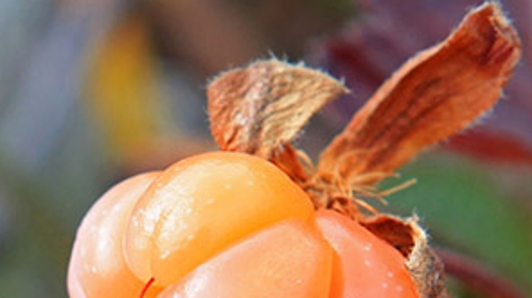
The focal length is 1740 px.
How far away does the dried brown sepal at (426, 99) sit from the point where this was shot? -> Roughly 4 inches.
